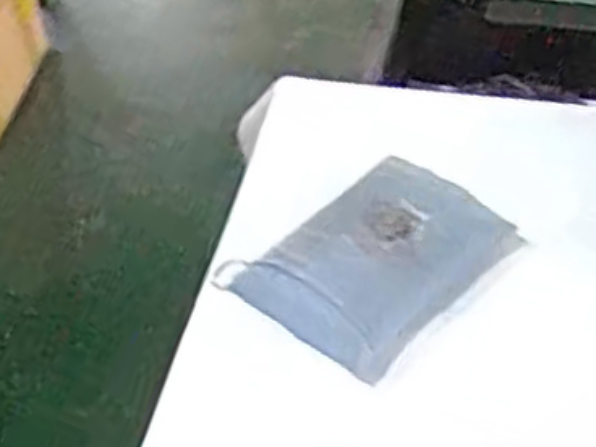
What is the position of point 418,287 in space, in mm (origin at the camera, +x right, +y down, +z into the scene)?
(78, 41, 630)

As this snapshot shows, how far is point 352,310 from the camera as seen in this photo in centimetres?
61.9

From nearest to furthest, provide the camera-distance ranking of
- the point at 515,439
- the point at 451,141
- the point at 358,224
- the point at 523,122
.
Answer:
1. the point at 515,439
2. the point at 358,224
3. the point at 523,122
4. the point at 451,141

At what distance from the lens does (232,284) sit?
654 mm

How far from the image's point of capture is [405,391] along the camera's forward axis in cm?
60.3

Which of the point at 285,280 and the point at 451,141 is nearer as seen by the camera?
the point at 285,280

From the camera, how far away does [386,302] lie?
0.621 metres

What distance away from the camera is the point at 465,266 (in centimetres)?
64.6

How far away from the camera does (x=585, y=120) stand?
78.5 centimetres

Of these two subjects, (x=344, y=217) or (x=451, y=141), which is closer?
(x=344, y=217)

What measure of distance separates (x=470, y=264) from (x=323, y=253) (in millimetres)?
99

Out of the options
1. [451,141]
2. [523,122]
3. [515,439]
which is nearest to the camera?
[515,439]

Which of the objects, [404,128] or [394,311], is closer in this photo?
[394,311]

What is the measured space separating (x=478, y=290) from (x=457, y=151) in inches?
9.71

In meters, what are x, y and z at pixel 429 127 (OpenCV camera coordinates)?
(0.120, -0.087, 0.890)

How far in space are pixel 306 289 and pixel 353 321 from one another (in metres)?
0.037

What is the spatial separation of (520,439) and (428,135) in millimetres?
383

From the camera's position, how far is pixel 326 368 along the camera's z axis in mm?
616

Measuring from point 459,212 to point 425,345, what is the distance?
10.1 cm

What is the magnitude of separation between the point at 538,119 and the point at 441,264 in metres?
0.208

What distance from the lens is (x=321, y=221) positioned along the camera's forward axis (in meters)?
0.650

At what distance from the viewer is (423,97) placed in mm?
843

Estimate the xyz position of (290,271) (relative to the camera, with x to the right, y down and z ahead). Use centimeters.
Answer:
(-0.4, 3.1, 63.4)
